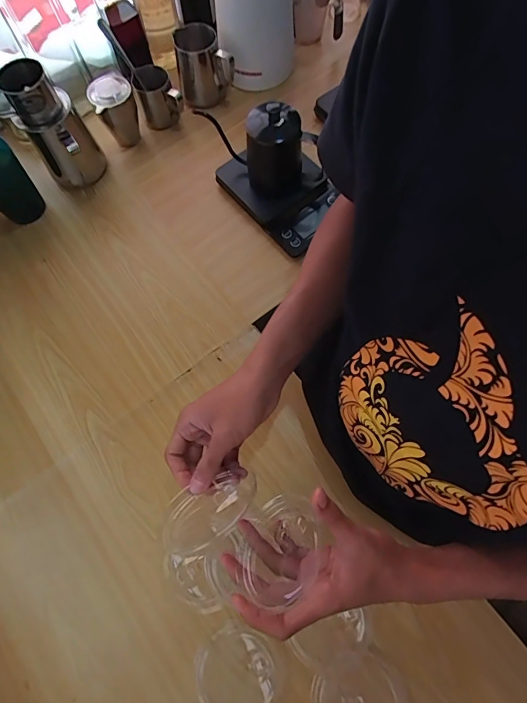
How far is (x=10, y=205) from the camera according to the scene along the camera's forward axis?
0.618m

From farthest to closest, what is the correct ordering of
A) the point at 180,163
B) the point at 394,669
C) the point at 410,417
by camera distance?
the point at 180,163 → the point at 394,669 → the point at 410,417

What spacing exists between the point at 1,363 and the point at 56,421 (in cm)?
12.3

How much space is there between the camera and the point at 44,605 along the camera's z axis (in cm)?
44.9

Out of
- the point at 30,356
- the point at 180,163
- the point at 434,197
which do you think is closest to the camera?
the point at 434,197

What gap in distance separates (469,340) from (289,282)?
35.3 cm

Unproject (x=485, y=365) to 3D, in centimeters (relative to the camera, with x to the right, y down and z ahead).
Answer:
(13.6, 0.9, 24.5)

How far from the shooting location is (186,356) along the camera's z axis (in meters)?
0.543

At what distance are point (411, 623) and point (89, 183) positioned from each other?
0.736m

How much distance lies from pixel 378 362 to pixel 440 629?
1.034ft

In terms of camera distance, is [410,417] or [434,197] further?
[434,197]

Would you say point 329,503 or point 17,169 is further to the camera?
point 17,169

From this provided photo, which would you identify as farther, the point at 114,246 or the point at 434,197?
the point at 114,246

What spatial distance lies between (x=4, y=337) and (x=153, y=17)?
57.9 cm

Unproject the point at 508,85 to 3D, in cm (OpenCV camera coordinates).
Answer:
(20.0, -21.7, 32.7)

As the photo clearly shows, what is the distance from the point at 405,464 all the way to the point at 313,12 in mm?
764

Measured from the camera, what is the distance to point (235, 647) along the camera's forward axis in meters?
0.434

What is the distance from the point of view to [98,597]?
1.486 feet

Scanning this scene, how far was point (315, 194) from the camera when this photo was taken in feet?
1.951

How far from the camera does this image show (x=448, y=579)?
34.2cm

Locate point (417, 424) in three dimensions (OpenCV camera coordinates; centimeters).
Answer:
(12.4, 5.8, 32.1)

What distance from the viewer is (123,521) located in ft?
1.585

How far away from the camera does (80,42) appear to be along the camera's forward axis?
2.104 ft
